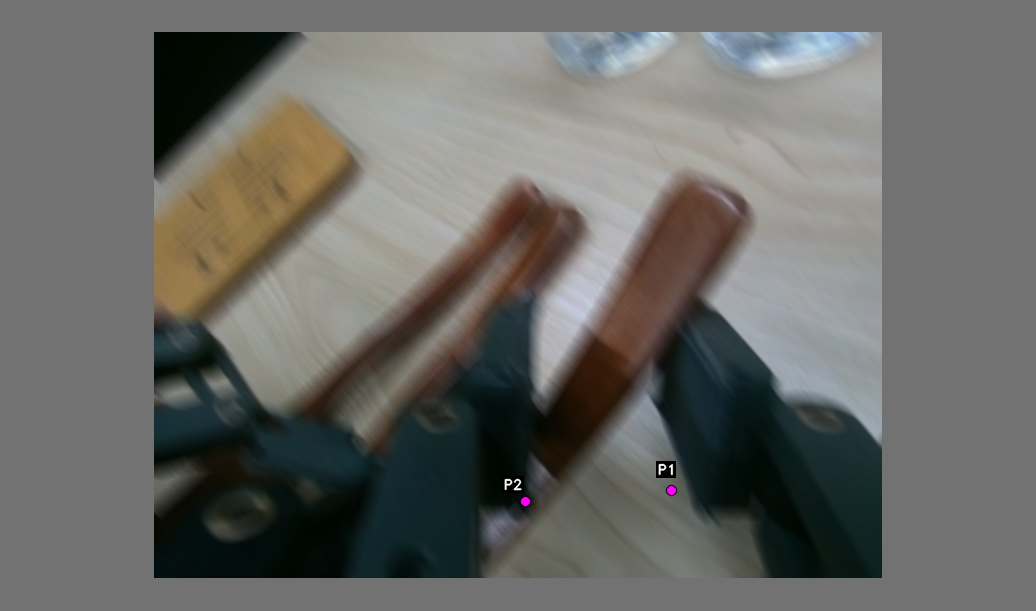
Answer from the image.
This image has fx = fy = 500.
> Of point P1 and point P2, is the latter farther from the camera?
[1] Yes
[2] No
[2]
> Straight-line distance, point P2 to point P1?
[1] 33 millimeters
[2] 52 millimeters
[2]
